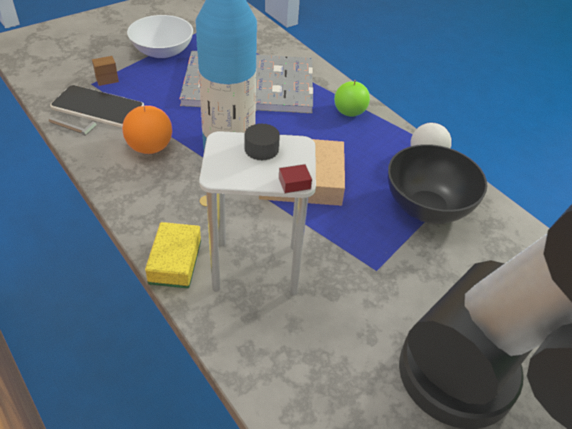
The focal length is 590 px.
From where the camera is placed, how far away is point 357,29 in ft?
8.976

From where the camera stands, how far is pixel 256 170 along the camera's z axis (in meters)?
0.683

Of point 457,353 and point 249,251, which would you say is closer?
point 457,353

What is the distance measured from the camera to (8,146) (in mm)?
2046

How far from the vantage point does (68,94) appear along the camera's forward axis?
1083 millimetres

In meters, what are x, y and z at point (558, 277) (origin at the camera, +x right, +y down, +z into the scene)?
(0.219, 0.050, 0.474)

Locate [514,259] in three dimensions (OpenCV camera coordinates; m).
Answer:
(0.219, 0.043, 0.566)

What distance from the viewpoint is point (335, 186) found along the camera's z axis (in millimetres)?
904

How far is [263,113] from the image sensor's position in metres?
1.087

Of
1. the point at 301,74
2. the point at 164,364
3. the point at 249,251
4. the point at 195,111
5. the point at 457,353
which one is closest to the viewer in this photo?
the point at 457,353

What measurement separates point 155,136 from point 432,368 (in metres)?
0.556

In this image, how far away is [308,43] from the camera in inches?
103.50

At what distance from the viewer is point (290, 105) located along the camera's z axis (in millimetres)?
1082

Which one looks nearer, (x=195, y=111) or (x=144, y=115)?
(x=144, y=115)

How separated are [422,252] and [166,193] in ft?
1.325

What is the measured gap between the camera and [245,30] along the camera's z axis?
2.712 feet

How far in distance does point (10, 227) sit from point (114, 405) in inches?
27.67

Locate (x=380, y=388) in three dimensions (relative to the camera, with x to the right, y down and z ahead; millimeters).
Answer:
(114, 212, 718)

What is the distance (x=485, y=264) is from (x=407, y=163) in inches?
12.25

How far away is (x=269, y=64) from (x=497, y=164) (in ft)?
4.074

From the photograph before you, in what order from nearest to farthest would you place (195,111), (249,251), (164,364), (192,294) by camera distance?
(192,294) → (249,251) → (195,111) → (164,364)

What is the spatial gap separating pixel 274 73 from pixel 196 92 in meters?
0.162

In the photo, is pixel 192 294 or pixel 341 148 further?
pixel 341 148
